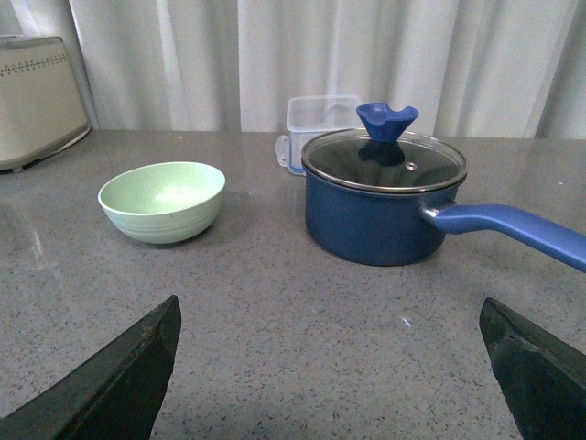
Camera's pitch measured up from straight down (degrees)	60
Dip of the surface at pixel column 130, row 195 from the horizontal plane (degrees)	65
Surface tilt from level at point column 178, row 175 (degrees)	71
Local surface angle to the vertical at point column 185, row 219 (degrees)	17
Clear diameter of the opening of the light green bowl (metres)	0.123
